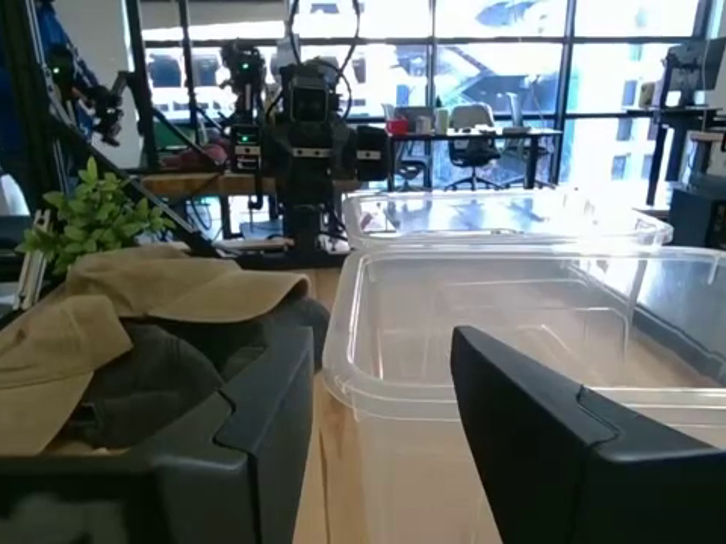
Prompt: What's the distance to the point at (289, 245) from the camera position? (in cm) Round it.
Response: Somewhere near 76cm.

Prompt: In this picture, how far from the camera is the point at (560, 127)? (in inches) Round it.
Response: Looks like 163in.

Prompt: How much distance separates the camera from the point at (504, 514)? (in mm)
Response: It's about 84mm away.

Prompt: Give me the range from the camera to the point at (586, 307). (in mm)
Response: Roughly 379mm.

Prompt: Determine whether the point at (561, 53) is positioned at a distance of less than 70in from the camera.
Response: Nope

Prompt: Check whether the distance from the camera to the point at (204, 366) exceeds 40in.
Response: Nope

